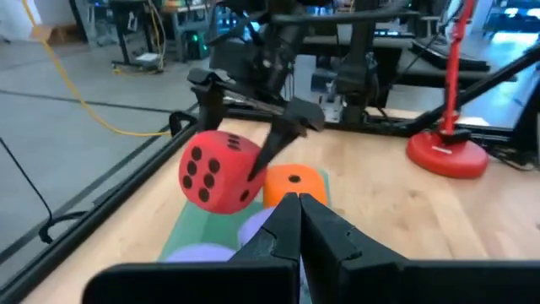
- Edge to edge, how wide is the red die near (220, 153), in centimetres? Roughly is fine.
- The red die near (220, 153): about 10 cm.
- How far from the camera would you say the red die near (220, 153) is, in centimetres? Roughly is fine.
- 30 cm from the camera.
